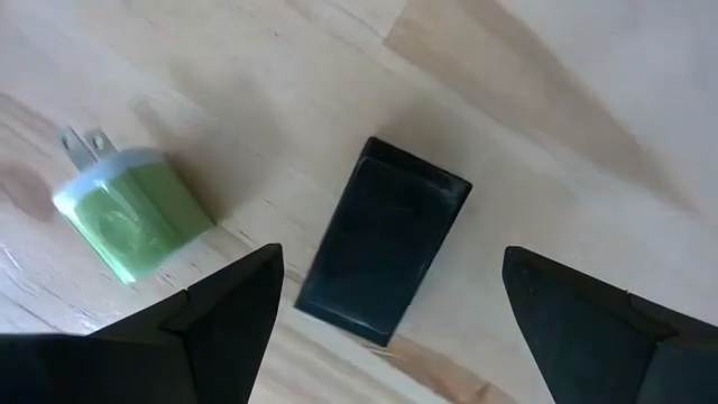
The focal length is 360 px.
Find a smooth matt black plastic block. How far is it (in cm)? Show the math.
Location: (381, 242)
Opposite edges: (342, 327), (421, 160)
Apparent size = sqrt((421 - 342)^2 + (327 - 160)^2) = 185 px
Physical size: about 6.0 cm
Distance = focal length * physical size / apparent size = 360 * 6.0 / 185 = 11.7 cm
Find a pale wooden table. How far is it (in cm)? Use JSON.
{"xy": [539, 134], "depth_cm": 11.7}
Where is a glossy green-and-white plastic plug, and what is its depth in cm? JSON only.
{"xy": [128, 213], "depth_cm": 10.6}
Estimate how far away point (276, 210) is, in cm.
13.1
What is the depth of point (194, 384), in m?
0.061
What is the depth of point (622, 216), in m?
0.120
